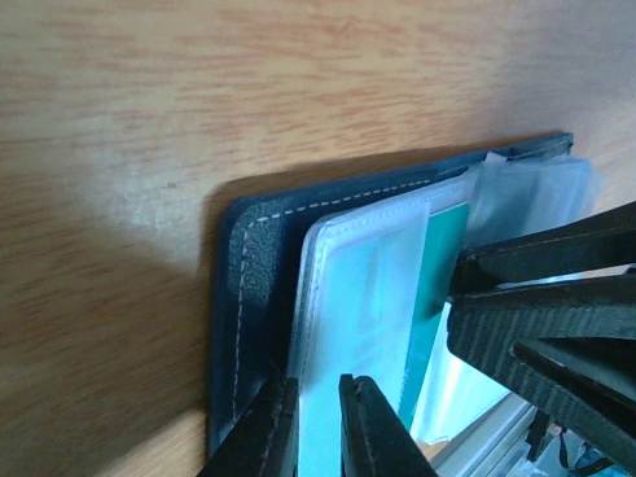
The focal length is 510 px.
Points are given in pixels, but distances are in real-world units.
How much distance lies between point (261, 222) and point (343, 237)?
0.057 feet

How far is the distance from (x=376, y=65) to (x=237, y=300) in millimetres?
51

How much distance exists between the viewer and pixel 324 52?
0.276 feet

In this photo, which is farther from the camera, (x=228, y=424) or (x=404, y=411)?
(x=404, y=411)

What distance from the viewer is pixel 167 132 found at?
69mm

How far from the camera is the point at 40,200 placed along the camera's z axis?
6.0 centimetres

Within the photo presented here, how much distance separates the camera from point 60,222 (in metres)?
0.063

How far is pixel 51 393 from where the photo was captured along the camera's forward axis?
0.072 m

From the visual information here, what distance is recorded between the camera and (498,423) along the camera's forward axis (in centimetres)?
30.2

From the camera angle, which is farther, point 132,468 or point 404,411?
point 404,411

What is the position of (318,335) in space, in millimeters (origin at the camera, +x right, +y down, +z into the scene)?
(0, 19, 98)

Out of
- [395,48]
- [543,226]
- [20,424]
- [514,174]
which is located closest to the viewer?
[20,424]

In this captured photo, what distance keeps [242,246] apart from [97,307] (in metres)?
0.024

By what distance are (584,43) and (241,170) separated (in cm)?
14.5

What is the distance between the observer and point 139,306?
77 mm

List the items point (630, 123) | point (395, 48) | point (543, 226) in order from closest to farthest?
point (395, 48) < point (543, 226) < point (630, 123)

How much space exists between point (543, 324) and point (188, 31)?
0.320 ft

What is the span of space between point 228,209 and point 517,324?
0.248 feet

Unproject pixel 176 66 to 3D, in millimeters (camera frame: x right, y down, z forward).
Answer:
(-19, -23, 66)

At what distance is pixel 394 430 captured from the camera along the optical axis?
7.1 centimetres

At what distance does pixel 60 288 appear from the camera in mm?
67

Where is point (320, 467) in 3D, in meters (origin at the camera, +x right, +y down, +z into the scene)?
(0.001, 0.054, 0.121)

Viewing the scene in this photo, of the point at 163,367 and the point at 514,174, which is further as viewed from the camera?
the point at 514,174
